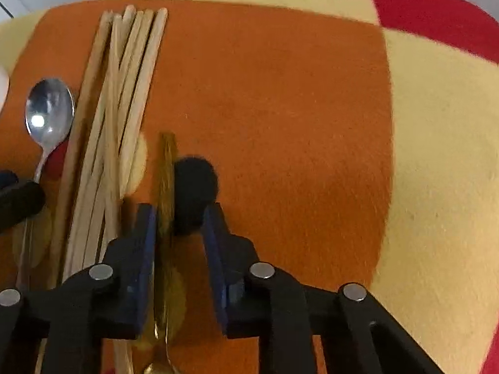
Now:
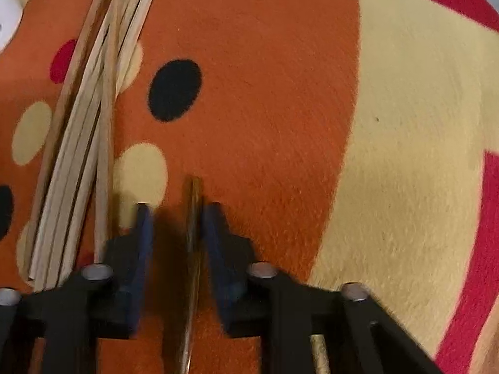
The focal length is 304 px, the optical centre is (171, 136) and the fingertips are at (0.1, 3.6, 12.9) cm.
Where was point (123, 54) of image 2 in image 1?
[124, 150]
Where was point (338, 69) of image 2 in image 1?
[371, 158]
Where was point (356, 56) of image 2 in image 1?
[390, 138]
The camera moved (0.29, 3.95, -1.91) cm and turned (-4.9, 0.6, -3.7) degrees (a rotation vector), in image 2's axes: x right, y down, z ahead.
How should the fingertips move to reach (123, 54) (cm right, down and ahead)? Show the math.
Match in image 1: (124, 150)
Lens distortion: small
Without the rotation = (124, 150) rotated by (4.9, -0.6, 3.7) degrees = (121, 121)
Parallax in y = 121 − 54 = 67 px
Pixels from centre = 121 − 136 = -15 px
Depth = (focal length × move down − pixels from centre × move ahead) ÷ parallax = (304 × 3.95 − (-15) × (-1.91)) ÷ 67 = (1200.8 − 28.65) ÷ 67 = 1172.15 ÷ 67 = 17.5 cm
Right of the camera ≈ -2.9 cm
Down from the camera ≈ -4.9 cm
Offset = (right, down, depth) − fingertips = (-2.9, -4.9, 17.5) − (0.1, 3.6, 12.9) = (-3.0, -8.5, 4.6) cm
Would closing now pinch that exact spot? no
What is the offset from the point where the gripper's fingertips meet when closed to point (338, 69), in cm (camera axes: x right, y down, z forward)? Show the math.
Match in image 1: (371, 158)
Lens distortion: too large to triangulate
Estimated depth ≈ 13.3 cm
Right of the camera ≈ 8.4 cm
Down from the camera ≈ -3.3 cm
Offset = (right, down, depth) − fingertips = (8.4, -3.3, 13.3) − (0.1, 3.6, 12.9) = (8.3, -6.9, 0.4) cm
Would closing now pinch that exact spot? no
